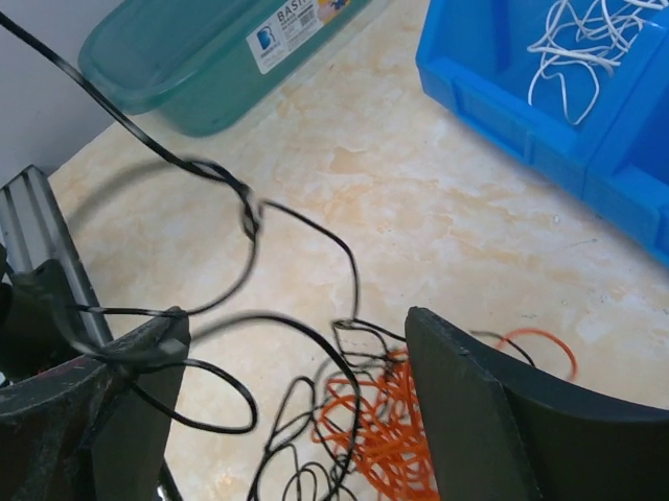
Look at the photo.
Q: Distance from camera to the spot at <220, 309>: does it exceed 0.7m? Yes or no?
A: no
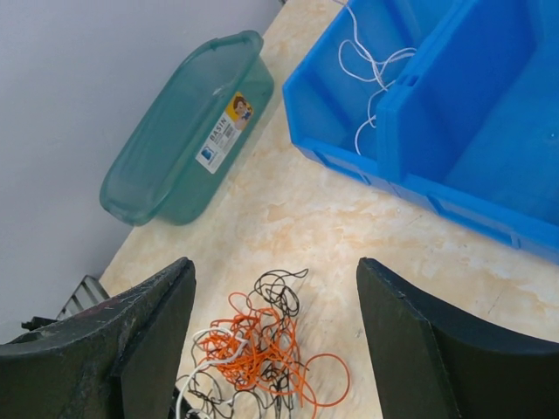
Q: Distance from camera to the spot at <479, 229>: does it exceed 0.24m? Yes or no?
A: yes
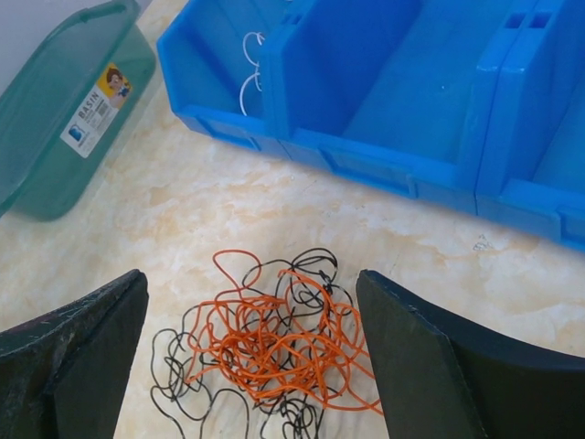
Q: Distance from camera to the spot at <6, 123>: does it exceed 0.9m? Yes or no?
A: no
